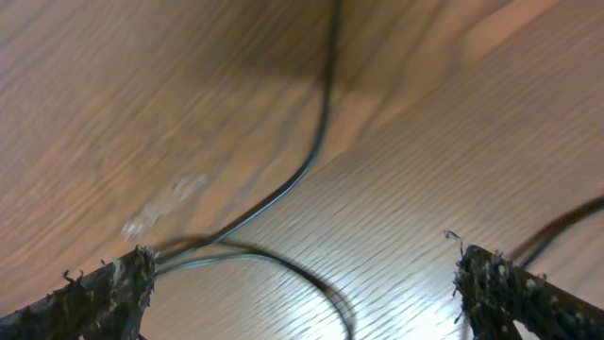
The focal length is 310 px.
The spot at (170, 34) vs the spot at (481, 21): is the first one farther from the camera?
Yes.
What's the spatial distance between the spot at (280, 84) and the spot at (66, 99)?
0.168 m.
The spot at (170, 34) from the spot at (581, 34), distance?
0.263 m.
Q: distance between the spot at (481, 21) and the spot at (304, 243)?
0.183 m.
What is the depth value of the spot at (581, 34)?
0.181 m.
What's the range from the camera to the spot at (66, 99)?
0.233 m.
